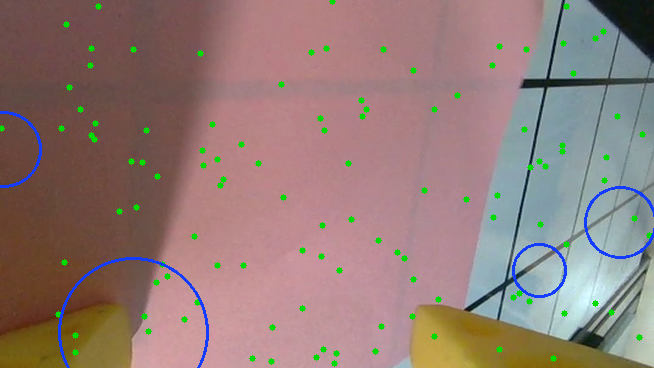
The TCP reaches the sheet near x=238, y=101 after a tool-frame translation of 1 cm left, 4 cm up and 3 cm forward.
